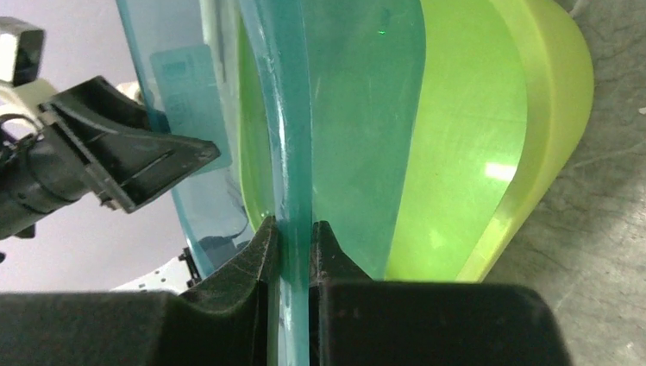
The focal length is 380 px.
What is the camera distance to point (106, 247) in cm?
76.8

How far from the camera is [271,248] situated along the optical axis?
0.346 ft

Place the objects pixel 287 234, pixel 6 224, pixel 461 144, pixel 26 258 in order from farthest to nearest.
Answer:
pixel 26 258 → pixel 6 224 → pixel 461 144 → pixel 287 234

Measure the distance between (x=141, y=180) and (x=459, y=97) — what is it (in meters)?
0.239

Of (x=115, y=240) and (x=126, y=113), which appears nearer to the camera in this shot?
(x=126, y=113)

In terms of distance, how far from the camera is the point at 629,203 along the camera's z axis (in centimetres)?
17.2

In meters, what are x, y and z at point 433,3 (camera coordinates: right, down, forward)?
(0.066, -0.108, 0.224)

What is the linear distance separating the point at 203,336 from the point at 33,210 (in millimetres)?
336

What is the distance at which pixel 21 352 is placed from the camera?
0.097 ft

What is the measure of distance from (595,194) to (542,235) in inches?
1.53

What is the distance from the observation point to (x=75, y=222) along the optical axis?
2.377 ft

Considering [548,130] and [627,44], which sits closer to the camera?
[548,130]

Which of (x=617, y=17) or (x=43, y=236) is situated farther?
(x=43, y=236)

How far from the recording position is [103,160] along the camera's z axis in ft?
0.902

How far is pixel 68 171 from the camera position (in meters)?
0.279

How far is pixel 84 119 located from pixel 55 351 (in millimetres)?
281

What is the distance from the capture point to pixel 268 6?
98 millimetres

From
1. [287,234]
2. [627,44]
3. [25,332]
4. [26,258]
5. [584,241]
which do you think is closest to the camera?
[25,332]

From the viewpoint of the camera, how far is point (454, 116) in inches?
9.36

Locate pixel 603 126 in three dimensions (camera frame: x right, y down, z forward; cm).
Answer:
(12.9, -2.6, 17.3)

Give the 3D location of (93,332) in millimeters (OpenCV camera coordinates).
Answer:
(-19, 12, 31)

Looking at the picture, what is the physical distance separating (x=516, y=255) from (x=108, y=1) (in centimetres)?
74.3

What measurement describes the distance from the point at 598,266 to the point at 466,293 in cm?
20.5
